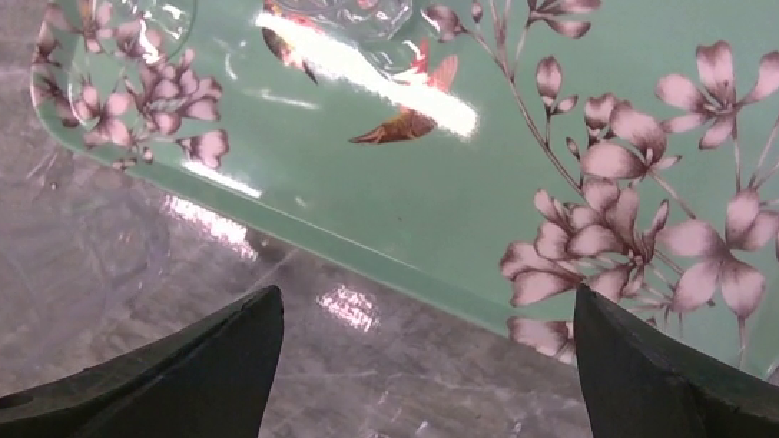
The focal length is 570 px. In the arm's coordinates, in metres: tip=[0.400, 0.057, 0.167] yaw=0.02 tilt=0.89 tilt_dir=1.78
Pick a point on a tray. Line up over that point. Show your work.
Tray: pixel (665, 128)
Going straight down, the gripper lands at: (501, 266)
Offset right in the image: about 0.081 m
Offset up in the image: about 0.069 m
Image right, in the arm's axes = (cos(yaw), sin(yaw)) = (cos(0.02), sin(0.02)) = (1.000, 0.020)
Image up, in the arm's axes = (-sin(yaw), cos(yaw)) = (-0.020, 1.000)
Move = offset right * image right + offset up * image up = 0.081 * (1.000, 0.020) + 0.069 * (-0.020, 1.000) = (0.080, 0.071) m
Goal = tip + move = (0.400, 0.057) + (0.080, 0.071) = (0.480, 0.128) m
Distance to move = sqrt(0.080^2 + 0.071^2) = 0.107 m
Lined up to begin with (within 0.02 m)? 0.107 >= 0.02, so no
